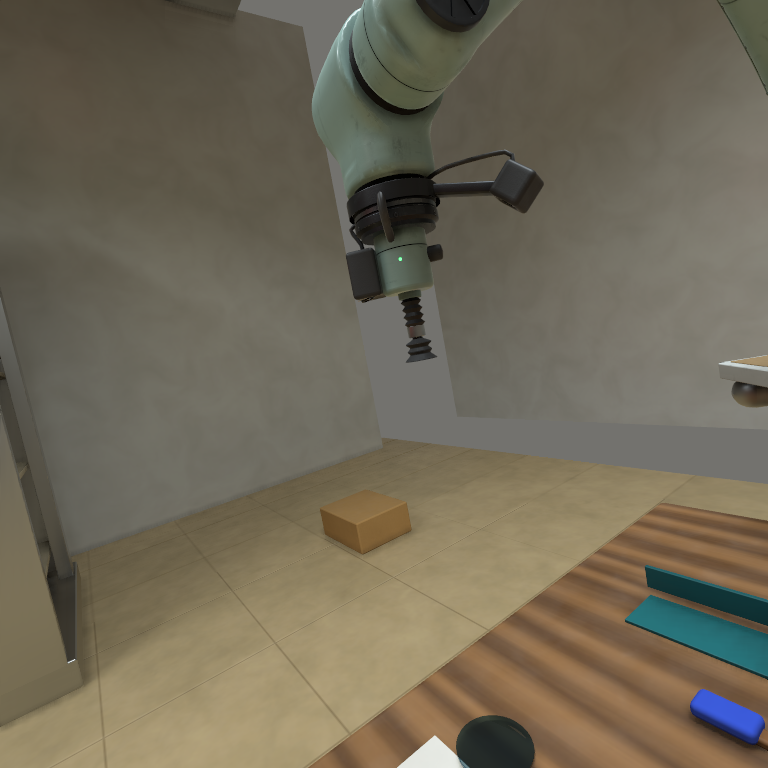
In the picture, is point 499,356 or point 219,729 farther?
point 499,356

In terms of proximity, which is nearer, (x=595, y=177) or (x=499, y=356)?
(x=595, y=177)

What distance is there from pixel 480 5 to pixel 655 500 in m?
2.74

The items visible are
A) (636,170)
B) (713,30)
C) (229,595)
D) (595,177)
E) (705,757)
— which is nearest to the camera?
(705,757)

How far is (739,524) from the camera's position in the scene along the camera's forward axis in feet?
2.15

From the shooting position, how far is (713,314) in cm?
332.1

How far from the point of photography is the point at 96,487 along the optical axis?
3386 mm

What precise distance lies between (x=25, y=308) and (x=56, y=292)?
0.726ft

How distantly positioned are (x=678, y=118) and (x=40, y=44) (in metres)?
4.64

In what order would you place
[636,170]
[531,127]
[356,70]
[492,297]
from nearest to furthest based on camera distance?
[356,70], [636,170], [531,127], [492,297]

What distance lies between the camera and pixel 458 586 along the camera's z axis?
77.78 inches

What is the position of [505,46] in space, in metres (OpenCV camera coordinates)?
(1.134, -3.149, 4.222)

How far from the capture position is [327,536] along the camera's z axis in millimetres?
2781

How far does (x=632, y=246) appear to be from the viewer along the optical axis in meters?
3.68

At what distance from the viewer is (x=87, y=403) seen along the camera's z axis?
11.058 feet

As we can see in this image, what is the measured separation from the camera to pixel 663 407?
3737mm

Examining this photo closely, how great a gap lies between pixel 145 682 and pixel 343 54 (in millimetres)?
2162

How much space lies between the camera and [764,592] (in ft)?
1.66

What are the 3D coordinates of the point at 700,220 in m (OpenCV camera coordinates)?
(2.286, -1.181, 3.268)

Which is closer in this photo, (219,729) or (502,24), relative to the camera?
(219,729)

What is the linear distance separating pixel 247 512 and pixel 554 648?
337.6cm

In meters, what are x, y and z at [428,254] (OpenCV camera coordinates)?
(0.033, -0.097, 0.338)

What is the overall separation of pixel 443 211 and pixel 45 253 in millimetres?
3875
